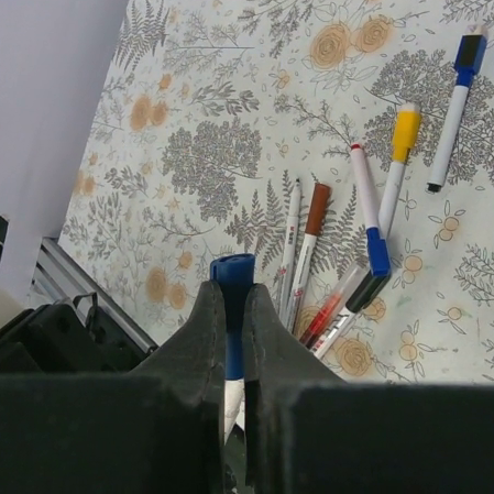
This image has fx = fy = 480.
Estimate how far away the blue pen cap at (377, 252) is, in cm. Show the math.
Real size ~ 3.4 cm
Edges: (373, 228), (382, 276)
Size in pixels = sqrt((382 - 373)**2 + (276 - 228)**2) = 49 px
Distance = focal length * real size / size in pixels = 480 * 3.4 / 49 = 33.3 cm
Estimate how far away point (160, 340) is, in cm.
51.6
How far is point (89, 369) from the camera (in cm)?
23.3
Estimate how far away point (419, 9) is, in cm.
34.7
